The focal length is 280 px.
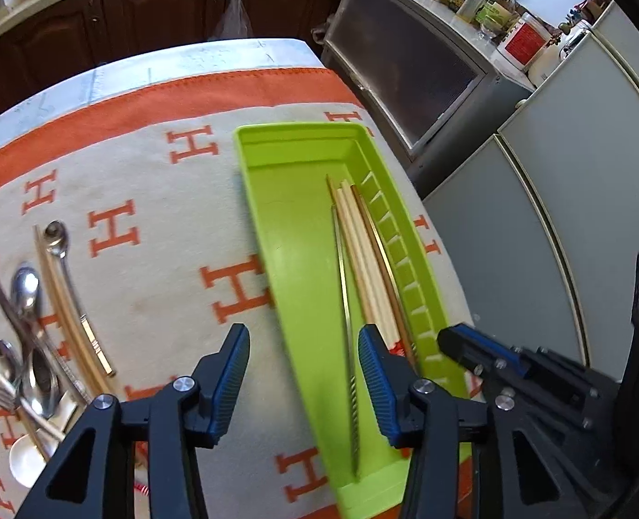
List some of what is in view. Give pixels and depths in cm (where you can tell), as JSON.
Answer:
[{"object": "spoons", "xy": [30, 289]}, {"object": "cloth", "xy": [155, 280], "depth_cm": 18.4}, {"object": "green tray", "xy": [297, 235], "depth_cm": 22.6}]

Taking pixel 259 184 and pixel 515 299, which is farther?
pixel 515 299

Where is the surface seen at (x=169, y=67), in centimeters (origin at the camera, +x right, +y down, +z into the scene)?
(-19.1, -25.4, 26.7)

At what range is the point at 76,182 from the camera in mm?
184

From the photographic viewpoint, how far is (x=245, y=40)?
1.068 ft

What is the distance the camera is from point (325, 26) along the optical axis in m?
0.731

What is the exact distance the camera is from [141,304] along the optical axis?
17.4 cm

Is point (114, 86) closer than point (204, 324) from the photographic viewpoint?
No

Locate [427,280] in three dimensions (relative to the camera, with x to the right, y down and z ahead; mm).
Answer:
(81, 15, 200)

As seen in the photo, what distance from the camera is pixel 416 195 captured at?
28.6 centimetres

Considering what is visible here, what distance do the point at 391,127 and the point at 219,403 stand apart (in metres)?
0.730

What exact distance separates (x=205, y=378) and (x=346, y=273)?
16.0 cm

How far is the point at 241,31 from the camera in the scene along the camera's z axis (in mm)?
630

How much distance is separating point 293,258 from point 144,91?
266mm

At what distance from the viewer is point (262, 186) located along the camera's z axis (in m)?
0.232

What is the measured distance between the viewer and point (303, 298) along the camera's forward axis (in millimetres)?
210

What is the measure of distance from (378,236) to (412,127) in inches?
20.38

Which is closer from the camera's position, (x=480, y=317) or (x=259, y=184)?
(x=259, y=184)
